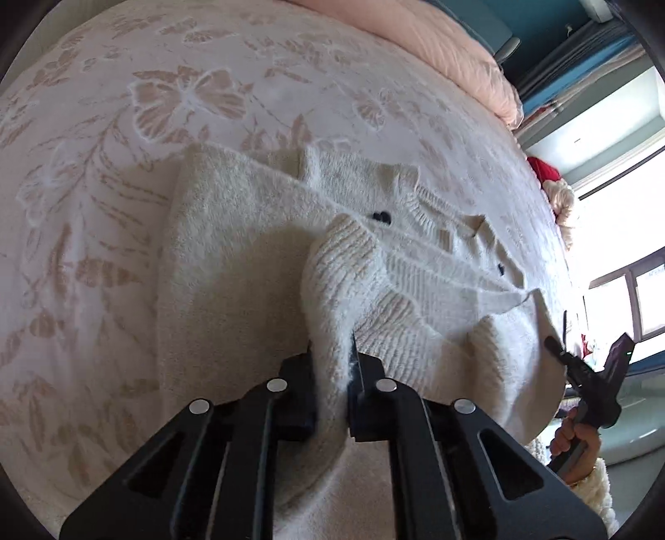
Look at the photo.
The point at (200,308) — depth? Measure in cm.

11.7 cm

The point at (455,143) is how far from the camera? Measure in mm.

420 mm

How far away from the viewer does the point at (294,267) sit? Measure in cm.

14.6 cm

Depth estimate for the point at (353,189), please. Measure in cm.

21.1 cm

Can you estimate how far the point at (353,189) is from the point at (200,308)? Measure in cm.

15.5 cm

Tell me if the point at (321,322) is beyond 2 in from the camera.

yes

